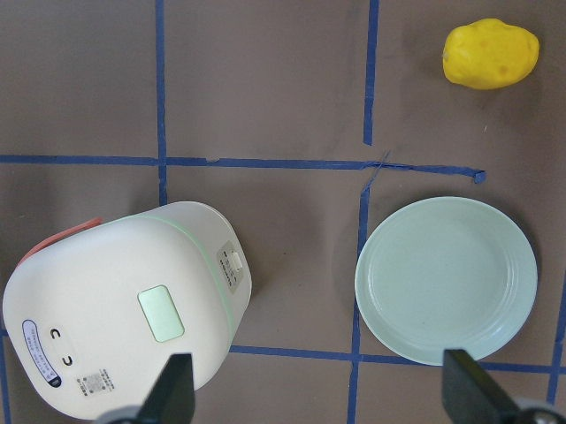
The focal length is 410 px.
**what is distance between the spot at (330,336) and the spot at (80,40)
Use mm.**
468 millimetres

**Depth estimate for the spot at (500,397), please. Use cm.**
11.3 centimetres

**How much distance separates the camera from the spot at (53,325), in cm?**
33.4 centimetres

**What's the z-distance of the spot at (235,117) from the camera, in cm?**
47.9 centimetres

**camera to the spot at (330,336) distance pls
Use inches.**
20.0 inches

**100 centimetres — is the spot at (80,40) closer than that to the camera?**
yep

